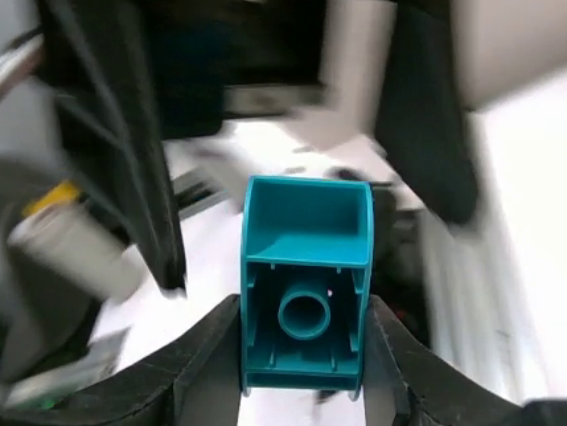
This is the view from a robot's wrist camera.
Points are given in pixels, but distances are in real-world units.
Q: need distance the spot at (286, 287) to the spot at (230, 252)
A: roughly 25.8 inches
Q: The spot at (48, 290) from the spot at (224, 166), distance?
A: roughly 50.9 inches
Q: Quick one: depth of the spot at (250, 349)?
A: roughly 5.3 inches
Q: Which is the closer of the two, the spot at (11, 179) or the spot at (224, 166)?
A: the spot at (224, 166)
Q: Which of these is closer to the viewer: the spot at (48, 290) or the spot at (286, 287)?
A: the spot at (286, 287)
